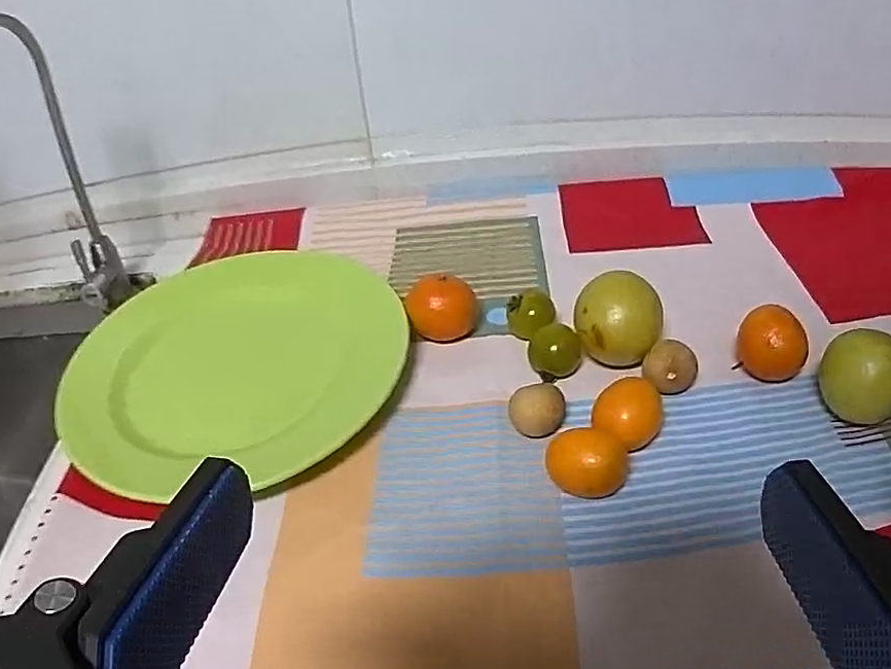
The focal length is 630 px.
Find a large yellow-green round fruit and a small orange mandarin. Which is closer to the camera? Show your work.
Large yellow-green round fruit: pixel (618, 302), depth ≈ 32.2 cm
Small orange mandarin: pixel (439, 307), depth ≈ 35.6 cm
Compare the depths: 32.2 < 35.6
Answer: large yellow-green round fruit
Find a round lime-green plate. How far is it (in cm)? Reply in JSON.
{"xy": [228, 375], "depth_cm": 34.6}
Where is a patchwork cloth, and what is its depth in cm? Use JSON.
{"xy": [412, 637], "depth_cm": 21.5}
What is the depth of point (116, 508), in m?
0.263
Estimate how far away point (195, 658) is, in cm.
20.2
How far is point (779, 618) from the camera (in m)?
0.207
